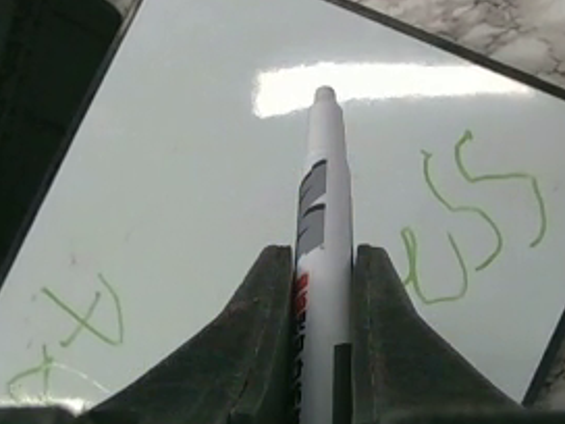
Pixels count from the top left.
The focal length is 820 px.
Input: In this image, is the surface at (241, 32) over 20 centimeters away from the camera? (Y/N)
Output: Y
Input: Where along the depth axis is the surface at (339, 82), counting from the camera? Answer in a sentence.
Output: The camera sees the surface at (339, 82) at a depth of 44.8 centimeters.
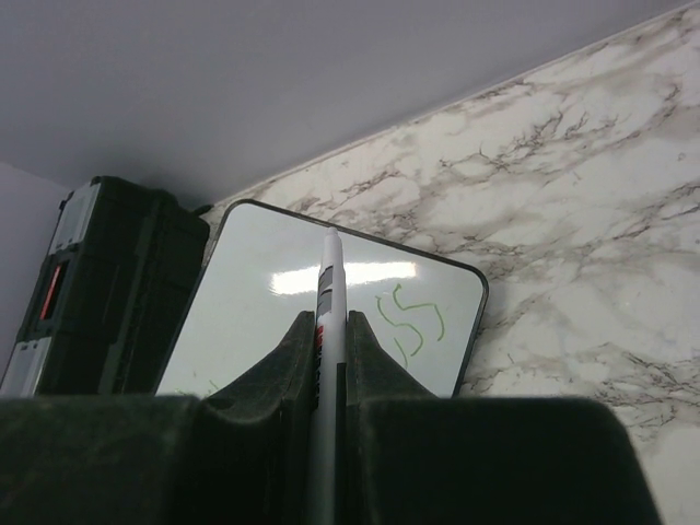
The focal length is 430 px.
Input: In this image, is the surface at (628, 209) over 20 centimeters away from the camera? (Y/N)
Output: Y
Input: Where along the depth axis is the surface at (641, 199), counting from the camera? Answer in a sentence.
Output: The camera sees the surface at (641, 199) at a depth of 39.7 centimeters.
